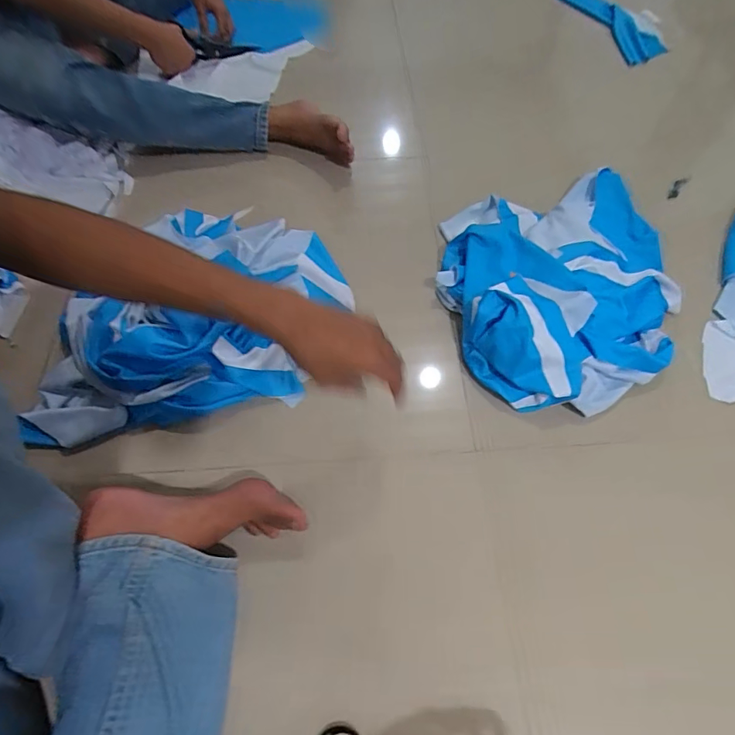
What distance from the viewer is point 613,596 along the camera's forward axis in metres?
0.533

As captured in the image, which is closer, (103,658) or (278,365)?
(103,658)

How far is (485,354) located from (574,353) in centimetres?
11.6

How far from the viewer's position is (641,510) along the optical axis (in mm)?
563

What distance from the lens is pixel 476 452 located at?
607 mm

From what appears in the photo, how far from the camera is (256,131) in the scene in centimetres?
89.1

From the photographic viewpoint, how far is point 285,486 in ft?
1.945

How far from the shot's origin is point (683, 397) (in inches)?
24.59

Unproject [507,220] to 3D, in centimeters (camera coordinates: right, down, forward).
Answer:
(22.8, -23.9, 75.0)

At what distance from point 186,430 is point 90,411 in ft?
0.422

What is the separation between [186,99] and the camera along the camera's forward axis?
0.864m

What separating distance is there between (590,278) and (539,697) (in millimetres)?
514

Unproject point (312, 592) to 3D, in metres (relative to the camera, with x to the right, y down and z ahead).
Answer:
(-0.063, 0.255, 0.525)

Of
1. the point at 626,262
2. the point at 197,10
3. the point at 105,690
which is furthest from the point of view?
the point at 197,10

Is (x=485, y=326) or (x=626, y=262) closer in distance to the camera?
(x=485, y=326)

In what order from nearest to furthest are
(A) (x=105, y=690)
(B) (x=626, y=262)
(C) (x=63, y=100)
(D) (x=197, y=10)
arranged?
(A) (x=105, y=690) → (B) (x=626, y=262) → (C) (x=63, y=100) → (D) (x=197, y=10)

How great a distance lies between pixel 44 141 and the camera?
0.927m

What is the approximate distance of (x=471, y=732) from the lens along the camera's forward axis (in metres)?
0.456

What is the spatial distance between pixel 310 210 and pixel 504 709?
2.801 feet

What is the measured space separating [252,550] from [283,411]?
182mm

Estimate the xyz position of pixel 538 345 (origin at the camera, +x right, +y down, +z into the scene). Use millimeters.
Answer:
(222, -29, 599)

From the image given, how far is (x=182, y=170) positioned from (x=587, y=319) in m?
0.800
